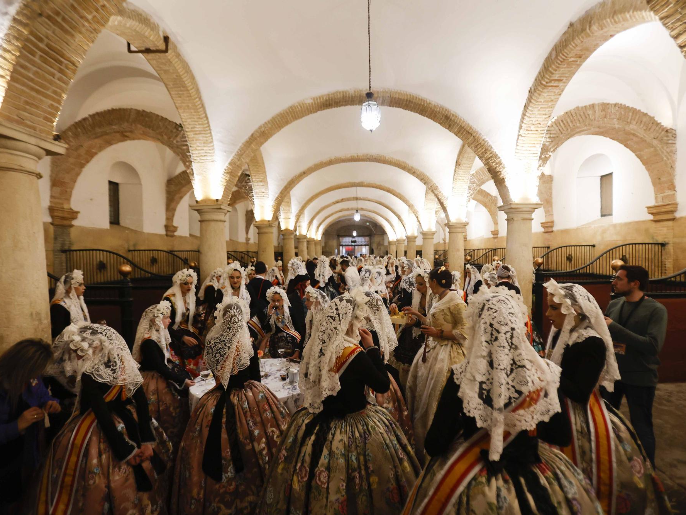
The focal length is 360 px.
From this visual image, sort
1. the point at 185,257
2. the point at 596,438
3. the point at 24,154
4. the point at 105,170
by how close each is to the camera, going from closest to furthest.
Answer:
the point at 596,438 < the point at 24,154 < the point at 105,170 < the point at 185,257

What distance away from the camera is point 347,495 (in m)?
2.01

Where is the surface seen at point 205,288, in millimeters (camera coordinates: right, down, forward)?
(-2047, 457, 5508)

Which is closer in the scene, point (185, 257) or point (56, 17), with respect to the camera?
point (56, 17)

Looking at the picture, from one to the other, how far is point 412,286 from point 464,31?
16.1ft

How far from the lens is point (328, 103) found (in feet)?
29.2

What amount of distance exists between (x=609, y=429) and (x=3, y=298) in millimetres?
4403

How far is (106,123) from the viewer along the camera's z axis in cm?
1008

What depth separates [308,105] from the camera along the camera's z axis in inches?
346

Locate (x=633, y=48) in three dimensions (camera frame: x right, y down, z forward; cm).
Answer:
(637, -458, 777)

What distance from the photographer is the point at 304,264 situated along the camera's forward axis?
11.9 m

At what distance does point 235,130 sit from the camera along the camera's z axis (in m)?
8.47

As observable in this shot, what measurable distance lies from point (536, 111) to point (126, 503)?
27.6ft

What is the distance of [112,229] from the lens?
41.5 ft

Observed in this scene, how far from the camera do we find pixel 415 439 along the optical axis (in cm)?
336

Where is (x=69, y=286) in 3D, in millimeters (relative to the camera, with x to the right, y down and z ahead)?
(-3125, 327, 4254)

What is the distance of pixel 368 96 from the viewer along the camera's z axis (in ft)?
22.3

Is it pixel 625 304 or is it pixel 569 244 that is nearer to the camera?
pixel 625 304

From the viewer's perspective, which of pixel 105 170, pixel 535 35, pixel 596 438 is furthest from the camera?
pixel 105 170

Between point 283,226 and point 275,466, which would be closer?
point 275,466

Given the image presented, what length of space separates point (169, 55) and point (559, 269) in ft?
46.4

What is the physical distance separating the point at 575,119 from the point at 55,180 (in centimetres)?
1435

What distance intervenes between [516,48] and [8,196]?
26.1ft
